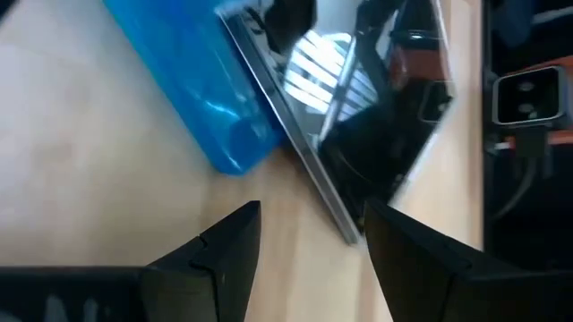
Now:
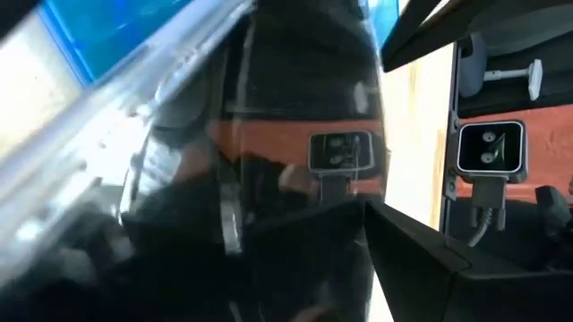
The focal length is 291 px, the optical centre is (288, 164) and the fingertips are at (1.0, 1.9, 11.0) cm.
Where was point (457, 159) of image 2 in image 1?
[494, 114]
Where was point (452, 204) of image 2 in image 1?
[495, 160]
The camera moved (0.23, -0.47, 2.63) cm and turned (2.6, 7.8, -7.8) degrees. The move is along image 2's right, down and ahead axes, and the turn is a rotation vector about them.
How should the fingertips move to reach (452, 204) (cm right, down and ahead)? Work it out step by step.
Match in image 1: (495, 160)
Lens distortion: small
Without the rotation = (495, 160) rotated by (-2.6, -7.8, 7.8) degrees = (439, 196)
Parallax in x = 439 − 452 = -13 px
Pixels from centre = 439 − 288 = 151 px
Depth = (focal length × move right − pixels from centre × move ahead) ÷ parallax = (291 × 0.23 − 151 × 2.63) ÷ (-13) = (66.93 − 397.13) ÷ (-13) = -330.2 ÷ (-13) = 25.4 cm
Right of the camera ≈ 14.5 cm
Down from the camera ≈ 3.6 cm
Offset = (right, down, depth) − fingertips = (14.5, 3.6, 25.4) − (1.0, 1.9, 11.0) = (13.5, 1.7, 14.4) cm
Between the fingers? no
